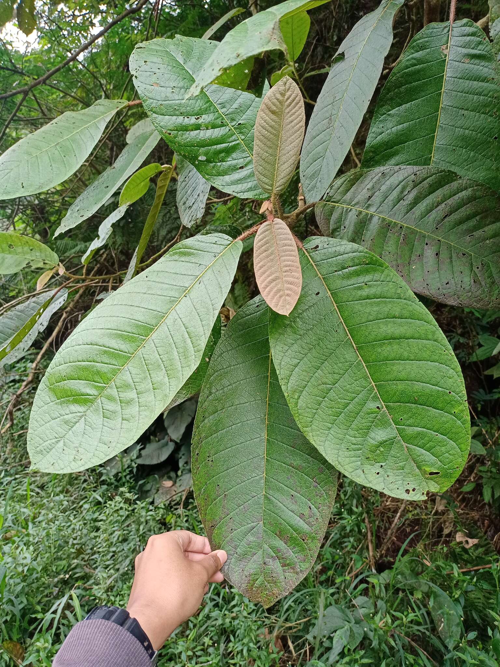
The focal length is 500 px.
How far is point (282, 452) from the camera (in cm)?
51.5
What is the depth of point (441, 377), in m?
0.425
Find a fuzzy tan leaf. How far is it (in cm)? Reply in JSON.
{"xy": [279, 135], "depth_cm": 48.3}
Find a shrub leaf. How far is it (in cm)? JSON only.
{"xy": [371, 375], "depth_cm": 44.1}
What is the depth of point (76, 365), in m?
0.440
